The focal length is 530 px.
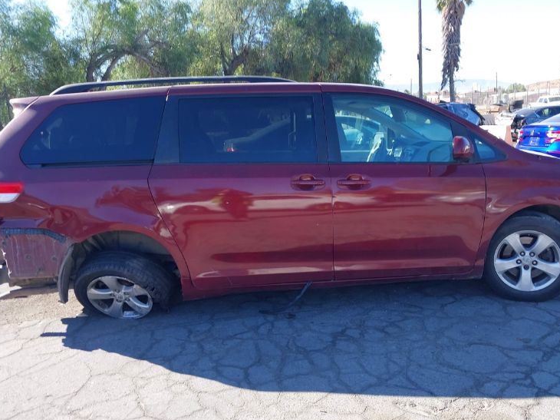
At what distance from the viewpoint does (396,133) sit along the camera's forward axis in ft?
13.8

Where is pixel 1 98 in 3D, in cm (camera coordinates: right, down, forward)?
(-1189, -475, 2285)

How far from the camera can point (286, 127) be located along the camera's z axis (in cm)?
400

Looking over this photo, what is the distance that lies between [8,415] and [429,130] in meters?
3.44

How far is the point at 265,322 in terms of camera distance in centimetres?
410

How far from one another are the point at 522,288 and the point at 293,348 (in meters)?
1.92

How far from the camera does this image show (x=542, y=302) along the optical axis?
4.18 meters

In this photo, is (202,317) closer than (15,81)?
Yes

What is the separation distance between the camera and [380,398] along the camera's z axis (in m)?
3.03

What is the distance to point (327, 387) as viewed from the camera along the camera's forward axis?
317cm

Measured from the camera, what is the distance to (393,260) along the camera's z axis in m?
4.03

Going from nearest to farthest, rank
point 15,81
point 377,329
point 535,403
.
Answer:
point 535,403 < point 377,329 < point 15,81

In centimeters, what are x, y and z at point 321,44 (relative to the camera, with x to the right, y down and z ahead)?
(220, -884, 2820)

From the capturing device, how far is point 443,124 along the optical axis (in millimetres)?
4129

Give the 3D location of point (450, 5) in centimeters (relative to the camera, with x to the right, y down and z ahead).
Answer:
(1130, -1350, 3457)

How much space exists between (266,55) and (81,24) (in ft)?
29.0

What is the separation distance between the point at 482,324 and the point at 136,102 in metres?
3.07

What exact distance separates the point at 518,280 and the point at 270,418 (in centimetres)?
239

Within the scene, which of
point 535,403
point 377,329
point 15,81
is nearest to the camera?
point 535,403

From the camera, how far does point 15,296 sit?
4.21m

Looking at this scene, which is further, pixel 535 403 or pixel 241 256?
pixel 241 256

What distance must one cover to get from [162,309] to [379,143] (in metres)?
2.21

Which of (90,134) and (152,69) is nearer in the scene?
(90,134)
